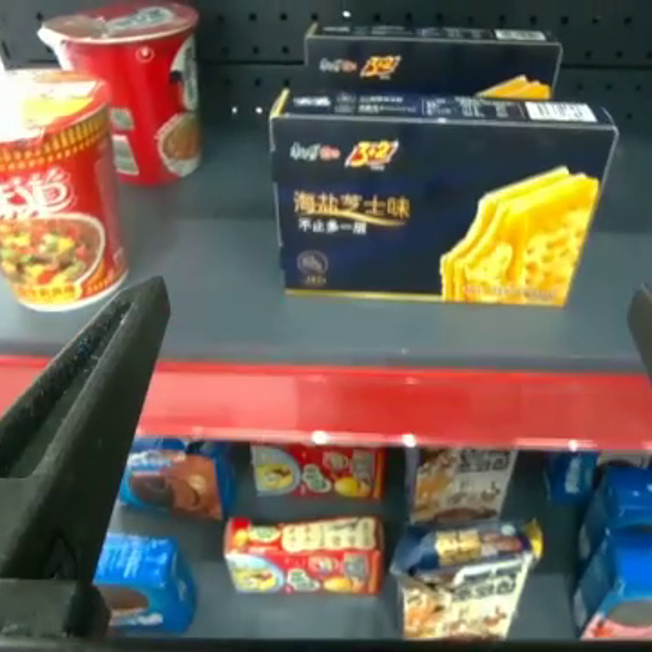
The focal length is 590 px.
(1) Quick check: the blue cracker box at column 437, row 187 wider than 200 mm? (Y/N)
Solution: N.
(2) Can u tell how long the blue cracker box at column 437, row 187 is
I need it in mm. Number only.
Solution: 144
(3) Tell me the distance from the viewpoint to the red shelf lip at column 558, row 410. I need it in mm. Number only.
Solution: 273
